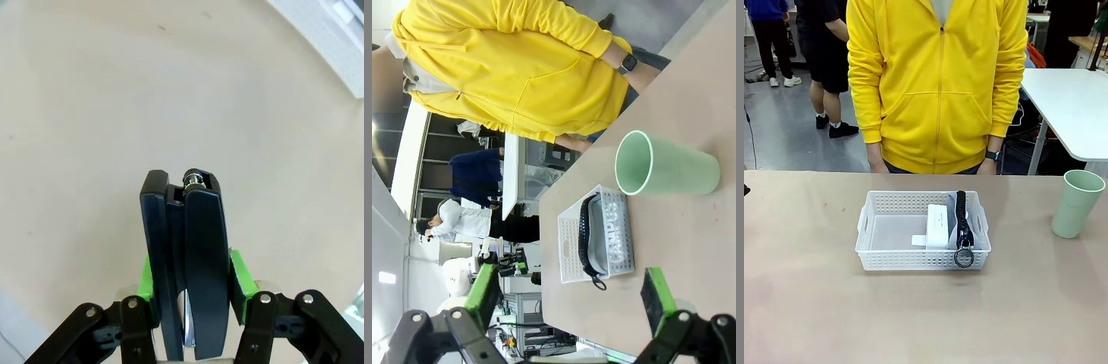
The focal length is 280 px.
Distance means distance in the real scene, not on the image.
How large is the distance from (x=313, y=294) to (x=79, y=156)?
0.226 meters

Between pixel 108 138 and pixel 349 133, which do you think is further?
pixel 349 133

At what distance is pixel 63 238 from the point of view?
0.806 feet

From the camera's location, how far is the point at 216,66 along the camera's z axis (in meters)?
0.279

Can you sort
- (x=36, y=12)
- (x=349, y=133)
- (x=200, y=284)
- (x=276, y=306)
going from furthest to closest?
(x=349, y=133) > (x=36, y=12) > (x=200, y=284) > (x=276, y=306)

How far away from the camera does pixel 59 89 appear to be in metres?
0.245

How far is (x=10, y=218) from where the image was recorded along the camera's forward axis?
0.234 m

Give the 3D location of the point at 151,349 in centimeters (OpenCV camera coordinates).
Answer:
(-0.9, 5.2, 7.5)

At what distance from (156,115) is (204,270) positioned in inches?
7.27

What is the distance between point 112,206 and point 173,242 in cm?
15.5

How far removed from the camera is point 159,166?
26.5 centimetres

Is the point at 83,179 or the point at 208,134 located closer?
the point at 83,179

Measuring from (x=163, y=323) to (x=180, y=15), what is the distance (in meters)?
0.297

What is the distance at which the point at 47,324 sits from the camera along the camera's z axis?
239mm

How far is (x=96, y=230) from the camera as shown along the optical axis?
0.252 metres

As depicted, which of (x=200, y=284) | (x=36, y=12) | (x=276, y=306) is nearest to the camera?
(x=276, y=306)

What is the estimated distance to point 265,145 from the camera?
0.288m

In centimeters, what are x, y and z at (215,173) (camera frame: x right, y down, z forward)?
(3.4, -0.8, 27.7)

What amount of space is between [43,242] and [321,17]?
390 mm

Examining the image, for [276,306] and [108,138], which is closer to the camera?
[276,306]

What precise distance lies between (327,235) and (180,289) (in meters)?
0.259

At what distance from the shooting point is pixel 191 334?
129 mm

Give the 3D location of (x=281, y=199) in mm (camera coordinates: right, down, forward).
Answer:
(111, 19, 292)
